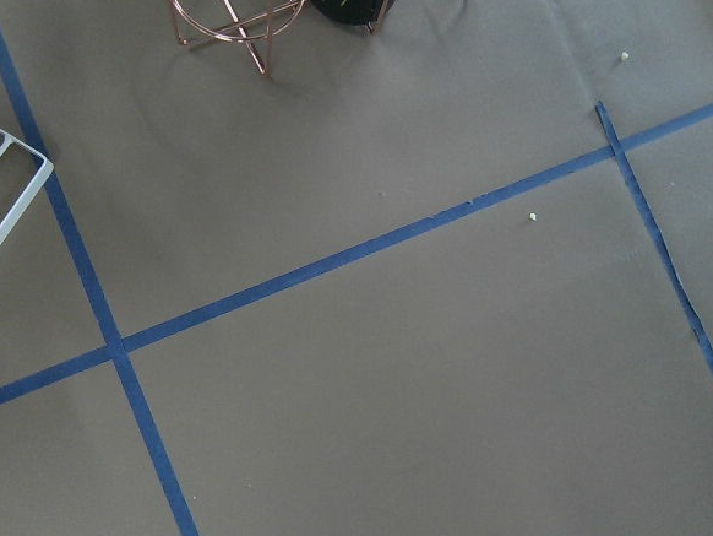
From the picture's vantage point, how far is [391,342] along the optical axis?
0.400 metres

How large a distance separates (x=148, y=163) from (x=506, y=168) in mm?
259

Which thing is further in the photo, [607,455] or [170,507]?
[607,455]

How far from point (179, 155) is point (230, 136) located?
3.7 centimetres

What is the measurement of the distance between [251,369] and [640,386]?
0.949 feet

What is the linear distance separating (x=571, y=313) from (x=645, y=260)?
77 millimetres

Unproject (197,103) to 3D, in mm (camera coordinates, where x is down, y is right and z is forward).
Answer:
(-114, -110, 397)

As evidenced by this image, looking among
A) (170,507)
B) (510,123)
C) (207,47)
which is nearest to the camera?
(170,507)

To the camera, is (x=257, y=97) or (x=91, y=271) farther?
(x=257, y=97)

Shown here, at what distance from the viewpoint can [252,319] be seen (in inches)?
15.13

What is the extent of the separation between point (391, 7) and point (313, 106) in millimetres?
101

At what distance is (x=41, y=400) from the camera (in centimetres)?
35.3

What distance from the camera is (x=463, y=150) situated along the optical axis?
1.411ft

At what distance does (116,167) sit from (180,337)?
122mm

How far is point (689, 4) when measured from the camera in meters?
0.487

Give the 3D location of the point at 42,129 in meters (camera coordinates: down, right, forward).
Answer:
(-0.092, -0.208, 0.375)

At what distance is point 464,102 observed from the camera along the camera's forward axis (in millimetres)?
435

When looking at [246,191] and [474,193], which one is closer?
[246,191]

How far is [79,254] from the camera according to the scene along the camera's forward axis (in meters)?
0.369

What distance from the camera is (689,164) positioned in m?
0.465

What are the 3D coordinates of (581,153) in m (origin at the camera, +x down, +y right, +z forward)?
(-0.089, 0.176, 0.448)

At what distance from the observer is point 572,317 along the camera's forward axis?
42.8 centimetres

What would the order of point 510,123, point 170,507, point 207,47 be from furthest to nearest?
point 510,123 → point 207,47 → point 170,507
